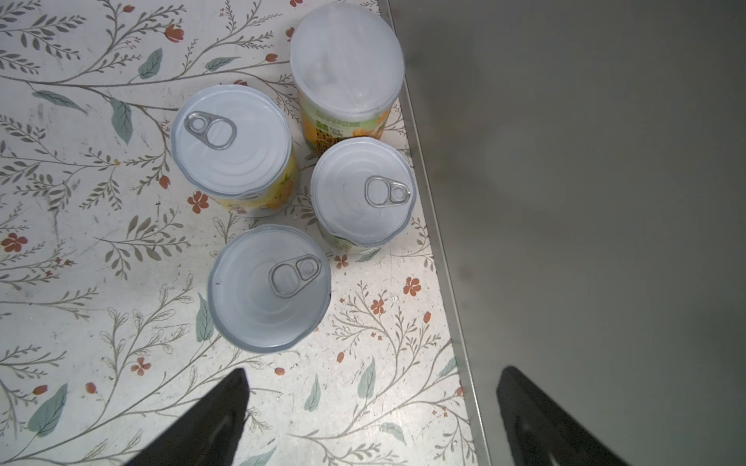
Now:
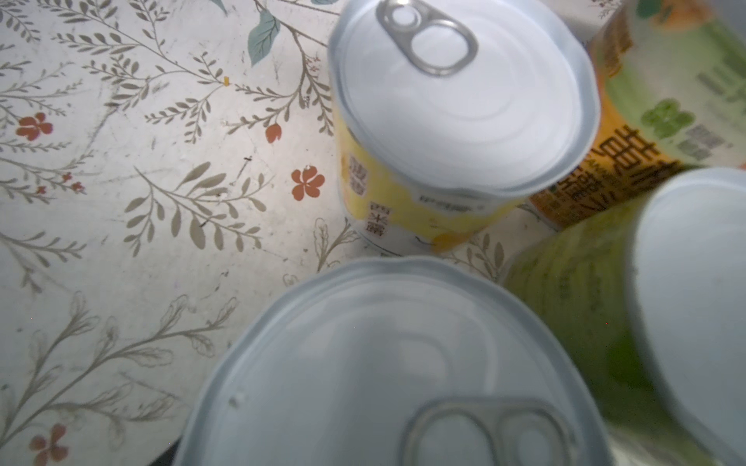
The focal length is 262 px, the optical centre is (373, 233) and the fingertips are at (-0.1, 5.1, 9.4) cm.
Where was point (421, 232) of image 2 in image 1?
[259, 205]
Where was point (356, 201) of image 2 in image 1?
[224, 204]
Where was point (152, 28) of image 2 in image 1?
[41, 146]
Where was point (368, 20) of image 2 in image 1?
[183, 133]
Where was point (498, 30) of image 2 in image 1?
[243, 111]
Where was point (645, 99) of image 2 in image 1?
[313, 119]
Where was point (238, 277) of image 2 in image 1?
[187, 263]
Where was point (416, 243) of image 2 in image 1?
[262, 209]
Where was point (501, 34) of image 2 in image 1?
[245, 113]
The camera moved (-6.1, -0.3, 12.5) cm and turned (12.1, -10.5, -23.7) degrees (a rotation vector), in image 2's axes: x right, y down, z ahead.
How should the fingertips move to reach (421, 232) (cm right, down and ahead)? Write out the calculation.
In image 1: (259, 205)
Lens distortion: small
With the camera's turn undone = (259, 205) rotated by (-12.1, 10.5, 23.7) degrees = (321, 228)
Parallax in x = 321 − 421 = -100 px
Pixels from centre = 321 − 373 = -52 px
Depth = (focal length × move right − pixels from centre × move ahead) / parallax = (262 × (-6.1) − (-52) × 12.5) / (-100) = (-1598.2 − (-650)) / (-100) = -948.2 / (-100) = 9.5 cm
Right of the camera = (x − centre x) × depth / focal length = (421 − 373) × 9.5 / 262 = 1.7 cm
Down from the camera = (y − centre y) × depth / focal length = (232 − 233) × 9.5 / 262 = 0.0 cm
From the fingertips = (right, down, depth) − fingertips = (1.7, 0.0, 9.5) − (-0.1, 5.1, 9.4) = (1.8, -5.1, 0.1) cm
Between the fingers? no
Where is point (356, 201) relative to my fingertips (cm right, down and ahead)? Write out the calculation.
In image 1: (224, 204)
Lens distortion: small
With the camera's turn undone = (224, 204) rotated by (-12.1, 10.5, 23.7) degrees = (294, 215)
Parallax in x = 294 − 356 = -62 px
Pixels from centre = 294 − 373 = -79 px
Depth = (focal length × move right − pixels from centre × move ahead) / parallax = (262 × (-6.1) − (-79) × 12.5) / (-62) = (-1598.2 − (-987.5)) / (-62) = -610.7 / (-62) = 9.9 cm
Right of the camera = (x − centre x) × depth / focal length = (356 − 373) × 9.9 / 262 = -0.6 cm
Down from the camera = (y − centre y) × depth / focal length = (201 − 233) × 9.9 / 262 = -1.2 cm
From the fingertips = (right, down, depth) − fingertips = (-0.6, -1.2, 9.9) − (-0.1, 5.1, 9.4) = (-0.5, -6.3, 0.5) cm
Between the fingers? no
